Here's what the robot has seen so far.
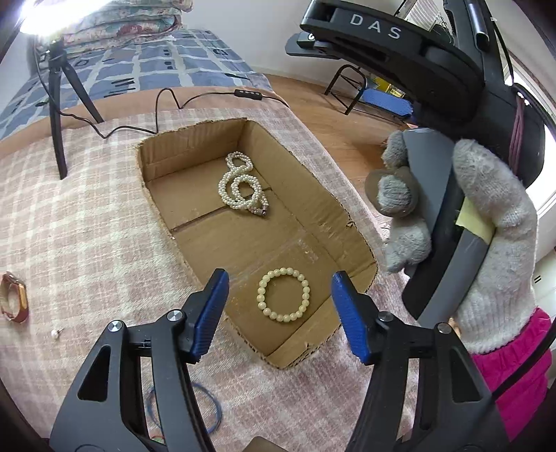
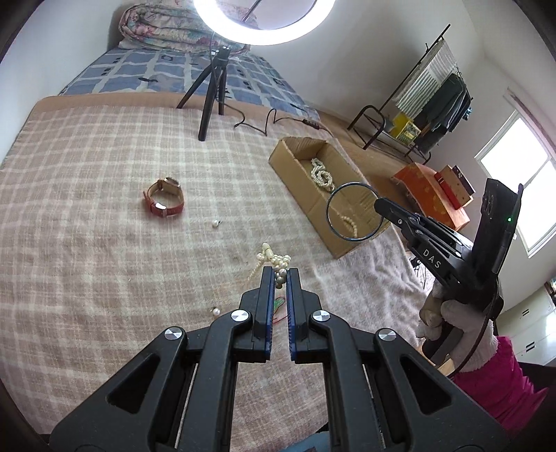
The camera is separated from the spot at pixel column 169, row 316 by 206mm.
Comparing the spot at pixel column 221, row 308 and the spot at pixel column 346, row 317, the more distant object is the spot at pixel column 346, row 317.
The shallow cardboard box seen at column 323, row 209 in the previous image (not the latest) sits 262mm from the camera.
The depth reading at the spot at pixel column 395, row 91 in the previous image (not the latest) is 1585mm.
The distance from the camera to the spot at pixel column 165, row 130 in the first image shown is 294mm.
